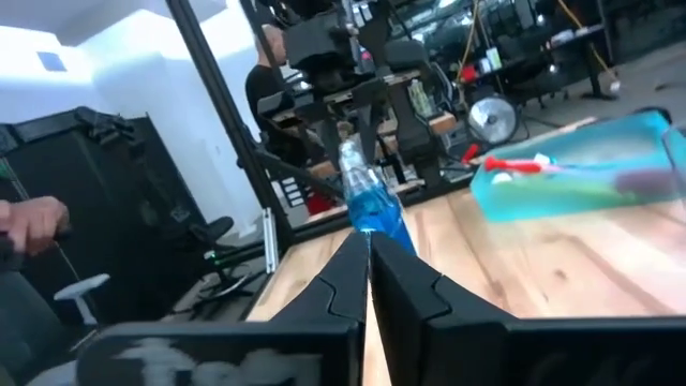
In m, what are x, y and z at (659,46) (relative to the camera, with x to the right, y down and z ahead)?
(3.822, -1.751, 4.142)

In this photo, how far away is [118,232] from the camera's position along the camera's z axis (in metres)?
2.941

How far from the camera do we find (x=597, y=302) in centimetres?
32.5

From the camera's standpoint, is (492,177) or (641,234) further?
(492,177)

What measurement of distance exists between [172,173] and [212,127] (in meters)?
0.671

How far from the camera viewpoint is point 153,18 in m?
3.665

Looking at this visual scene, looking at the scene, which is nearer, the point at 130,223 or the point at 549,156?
the point at 549,156

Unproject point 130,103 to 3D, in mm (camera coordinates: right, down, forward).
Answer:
(-2310, -979, 3789)

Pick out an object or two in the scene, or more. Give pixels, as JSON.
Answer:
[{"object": "bottle", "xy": [371, 201]}]

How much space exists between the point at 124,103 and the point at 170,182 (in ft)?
3.360

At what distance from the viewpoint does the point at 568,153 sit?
24.08 inches

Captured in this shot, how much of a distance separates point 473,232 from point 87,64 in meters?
4.528

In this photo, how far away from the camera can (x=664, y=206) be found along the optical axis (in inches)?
16.42

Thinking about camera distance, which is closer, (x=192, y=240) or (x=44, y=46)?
(x=192, y=240)

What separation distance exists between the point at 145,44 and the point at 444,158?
3.997 metres

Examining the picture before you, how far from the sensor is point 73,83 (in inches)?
141.27

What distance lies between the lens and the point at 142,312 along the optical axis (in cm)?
297.9

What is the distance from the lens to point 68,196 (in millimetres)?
2603
